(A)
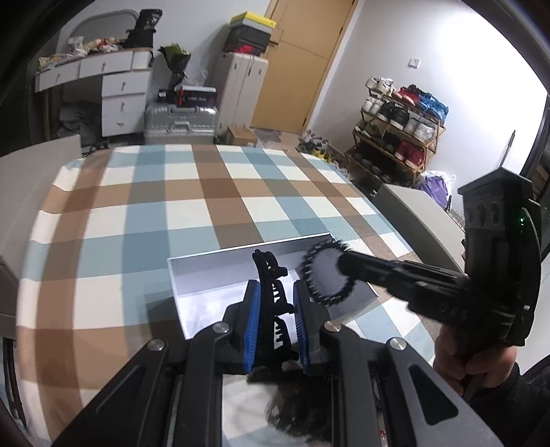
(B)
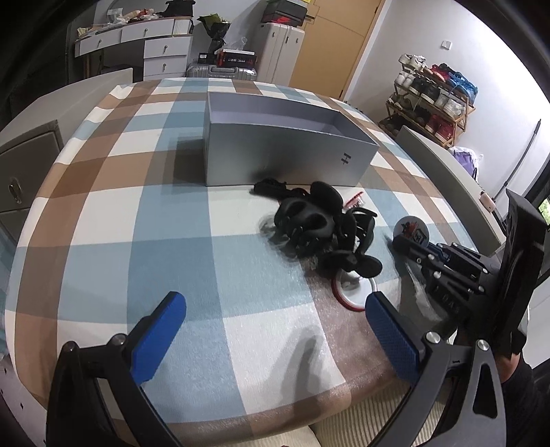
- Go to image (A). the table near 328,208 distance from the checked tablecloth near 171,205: 29.0 cm
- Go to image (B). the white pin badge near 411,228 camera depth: 18.7 cm
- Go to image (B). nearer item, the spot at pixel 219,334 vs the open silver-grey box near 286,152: the spot at pixel 219,334
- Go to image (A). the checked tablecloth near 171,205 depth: 29.6 cm
